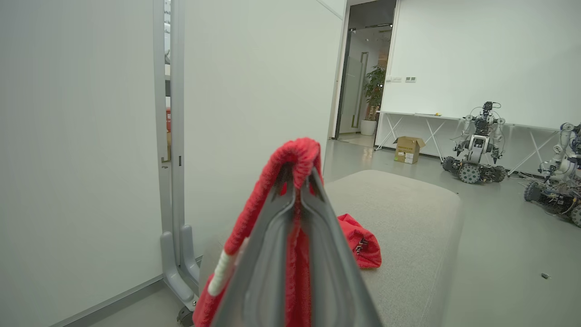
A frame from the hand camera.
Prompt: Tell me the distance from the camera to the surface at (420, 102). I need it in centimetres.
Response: about 357cm

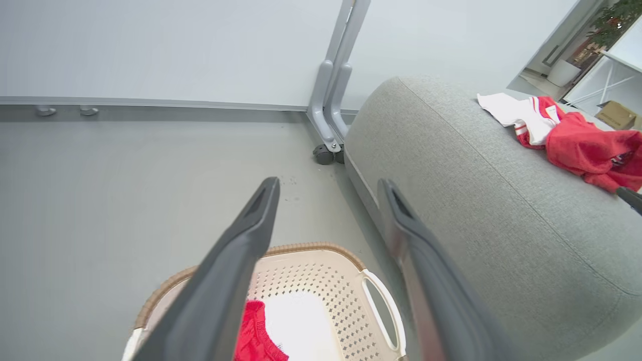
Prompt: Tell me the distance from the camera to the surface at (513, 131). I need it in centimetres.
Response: about 40cm

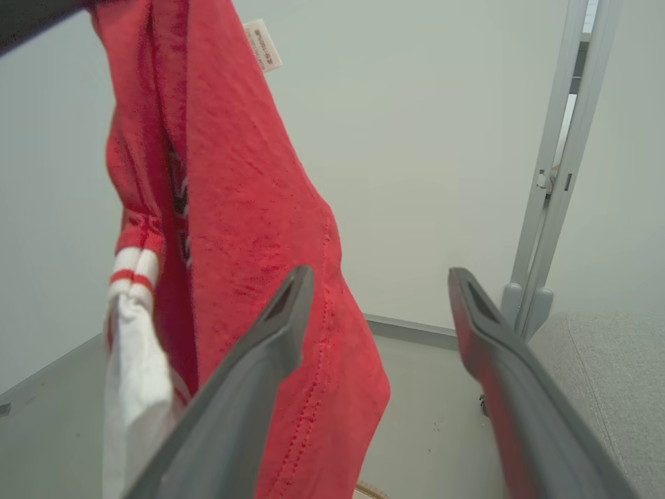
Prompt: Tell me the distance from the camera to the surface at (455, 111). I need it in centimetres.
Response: about 67cm

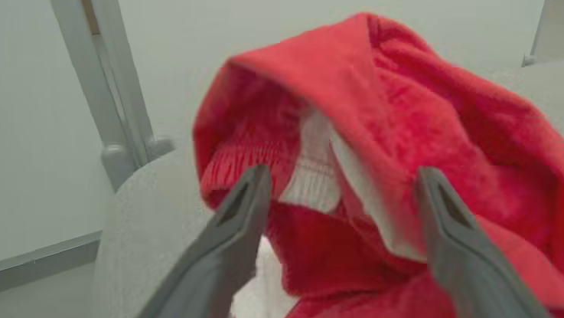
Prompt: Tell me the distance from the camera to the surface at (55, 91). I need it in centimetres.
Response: about 58cm

